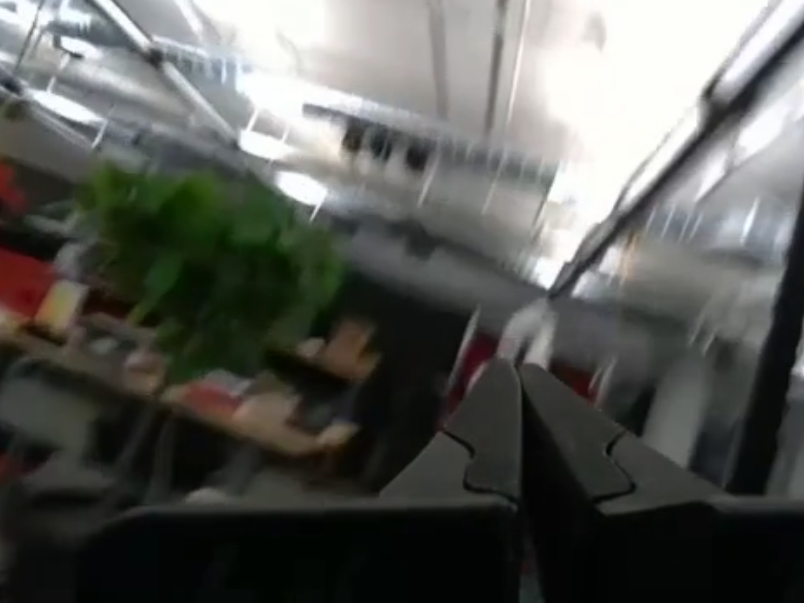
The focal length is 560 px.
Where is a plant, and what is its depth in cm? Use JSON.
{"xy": [222, 264], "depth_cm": 46.4}
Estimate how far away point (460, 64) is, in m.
3.47
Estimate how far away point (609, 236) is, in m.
3.61
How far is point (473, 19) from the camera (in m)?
3.10
